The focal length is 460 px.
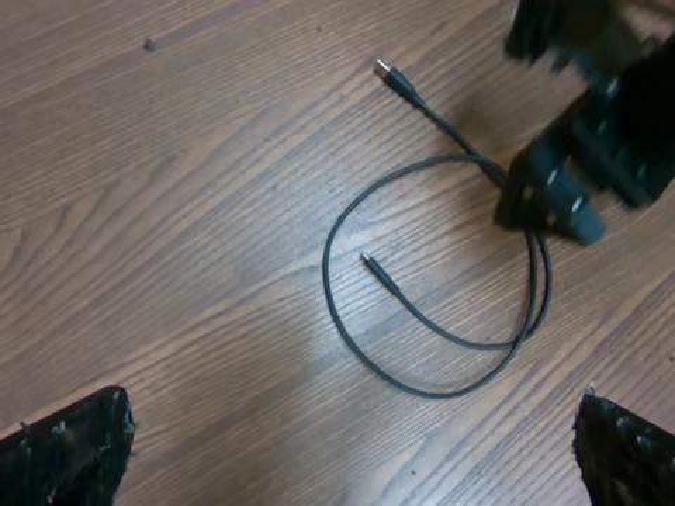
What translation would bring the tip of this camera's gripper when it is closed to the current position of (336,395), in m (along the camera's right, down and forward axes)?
(-0.004, 0.072, 0.246)

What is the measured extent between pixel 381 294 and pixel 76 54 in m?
0.303

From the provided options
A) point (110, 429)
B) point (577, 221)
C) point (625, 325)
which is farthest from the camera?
point (625, 325)

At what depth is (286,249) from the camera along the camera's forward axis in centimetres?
35.4

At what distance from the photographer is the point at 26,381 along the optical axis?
328 mm

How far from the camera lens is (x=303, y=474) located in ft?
1.086

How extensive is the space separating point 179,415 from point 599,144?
32.3 cm

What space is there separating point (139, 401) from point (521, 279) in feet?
0.994

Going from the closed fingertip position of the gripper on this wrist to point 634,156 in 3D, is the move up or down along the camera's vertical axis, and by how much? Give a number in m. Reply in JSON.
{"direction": "up", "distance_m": 0.087}

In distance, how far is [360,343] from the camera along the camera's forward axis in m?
0.347

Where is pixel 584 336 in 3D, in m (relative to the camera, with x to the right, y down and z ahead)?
(0.201, 0.068, 0.361)

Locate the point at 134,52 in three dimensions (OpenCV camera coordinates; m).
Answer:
(-0.160, -0.159, 0.369)

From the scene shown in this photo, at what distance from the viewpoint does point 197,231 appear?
351 millimetres

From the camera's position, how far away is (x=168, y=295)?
1.125 ft

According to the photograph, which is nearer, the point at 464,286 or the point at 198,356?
the point at 198,356

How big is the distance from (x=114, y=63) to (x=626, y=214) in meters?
0.439

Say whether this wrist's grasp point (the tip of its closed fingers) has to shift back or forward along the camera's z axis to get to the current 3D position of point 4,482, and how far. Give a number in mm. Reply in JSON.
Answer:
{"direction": "back", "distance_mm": 31}

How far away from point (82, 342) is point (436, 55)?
35.8cm

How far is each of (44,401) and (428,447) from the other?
276 mm

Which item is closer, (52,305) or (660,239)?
(52,305)

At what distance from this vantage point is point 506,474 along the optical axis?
34.1 centimetres

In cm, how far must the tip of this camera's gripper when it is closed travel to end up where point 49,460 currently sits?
5.4

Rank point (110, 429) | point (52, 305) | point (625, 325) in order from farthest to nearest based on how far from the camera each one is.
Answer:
point (625, 325) > point (52, 305) > point (110, 429)

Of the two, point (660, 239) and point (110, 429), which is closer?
point (110, 429)

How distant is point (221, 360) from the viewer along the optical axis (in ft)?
1.111

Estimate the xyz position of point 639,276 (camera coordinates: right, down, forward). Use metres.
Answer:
(0.256, 0.020, 0.372)

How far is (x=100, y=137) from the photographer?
1.171 feet
